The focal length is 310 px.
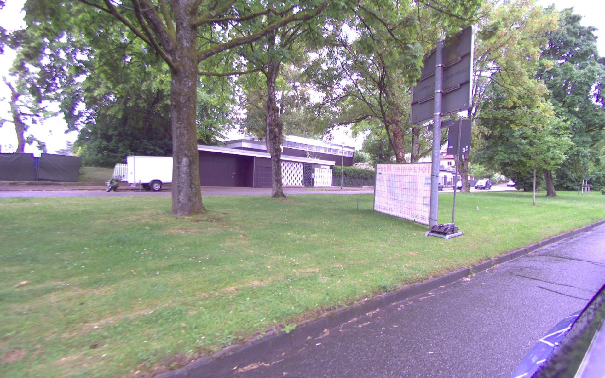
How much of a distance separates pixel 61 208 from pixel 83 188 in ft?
36.7

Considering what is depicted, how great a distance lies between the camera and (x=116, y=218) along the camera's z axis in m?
7.37

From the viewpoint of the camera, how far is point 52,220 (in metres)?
6.89

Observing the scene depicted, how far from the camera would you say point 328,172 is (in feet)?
123

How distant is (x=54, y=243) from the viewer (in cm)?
528

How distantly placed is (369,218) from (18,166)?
20.8 meters

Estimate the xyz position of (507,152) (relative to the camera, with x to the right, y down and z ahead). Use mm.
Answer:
(18467, -2805, 27581)

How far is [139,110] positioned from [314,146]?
1009 inches

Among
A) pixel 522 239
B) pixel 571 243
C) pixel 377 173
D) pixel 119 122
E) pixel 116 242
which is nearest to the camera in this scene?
pixel 116 242

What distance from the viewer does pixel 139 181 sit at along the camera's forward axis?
18.5 meters

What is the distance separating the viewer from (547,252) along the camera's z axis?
7425 millimetres

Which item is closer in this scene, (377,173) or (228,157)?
(377,173)

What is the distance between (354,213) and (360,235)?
346 cm

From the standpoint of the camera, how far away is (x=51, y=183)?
19.4 meters

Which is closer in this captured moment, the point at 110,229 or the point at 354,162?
the point at 110,229

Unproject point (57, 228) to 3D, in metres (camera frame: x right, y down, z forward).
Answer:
(-4.86, 0.83, 6.31)

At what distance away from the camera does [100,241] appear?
18.1ft

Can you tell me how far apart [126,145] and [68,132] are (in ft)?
14.6

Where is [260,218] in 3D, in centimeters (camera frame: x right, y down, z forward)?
(-106, 89, 862)

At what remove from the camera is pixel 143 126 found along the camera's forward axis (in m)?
24.4

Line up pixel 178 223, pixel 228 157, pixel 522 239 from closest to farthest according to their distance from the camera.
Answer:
pixel 178 223, pixel 522 239, pixel 228 157

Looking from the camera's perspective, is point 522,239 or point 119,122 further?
point 119,122

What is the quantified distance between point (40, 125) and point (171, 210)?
1443 inches
